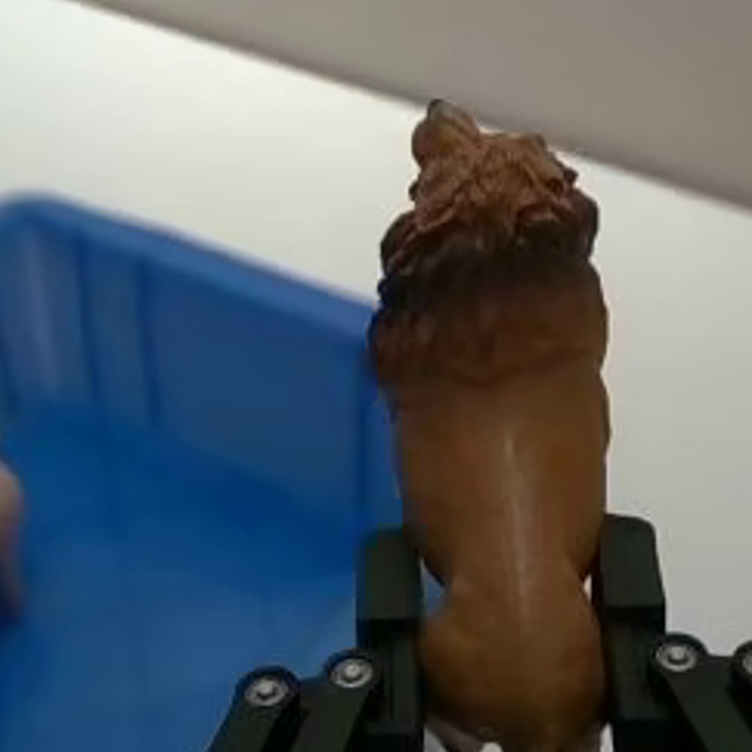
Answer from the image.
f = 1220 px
The true width of the lion is 3 centimeters.
The z-distance from the camera to the lion is 16 centimeters.
The physical length of the lion comes to roughly 8 centimeters.
